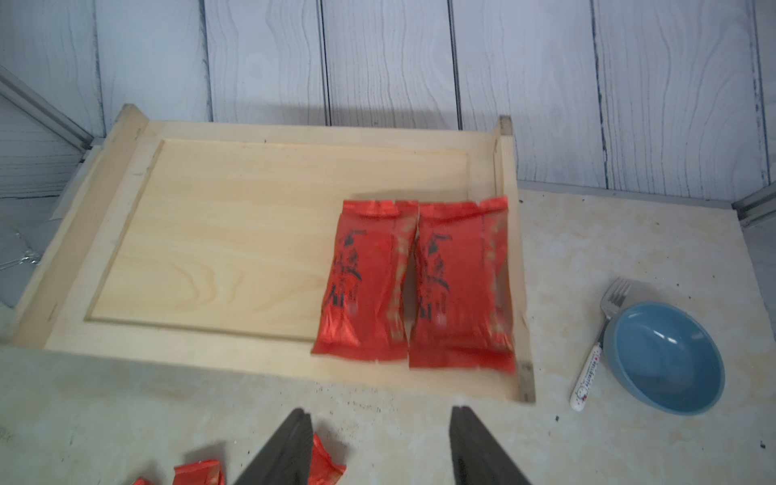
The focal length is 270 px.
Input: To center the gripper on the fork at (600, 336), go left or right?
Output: Right.
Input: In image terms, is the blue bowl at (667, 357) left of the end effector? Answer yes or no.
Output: No.
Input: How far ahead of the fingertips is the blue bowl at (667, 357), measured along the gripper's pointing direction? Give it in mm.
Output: 194 mm.
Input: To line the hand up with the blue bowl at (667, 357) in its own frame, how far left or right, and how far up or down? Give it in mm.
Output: 357 mm to the right, 169 mm down.
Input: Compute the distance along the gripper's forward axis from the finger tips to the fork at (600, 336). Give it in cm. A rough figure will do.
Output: 22 cm.
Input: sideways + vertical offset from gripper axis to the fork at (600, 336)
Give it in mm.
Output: 288 mm to the right, 160 mm down.
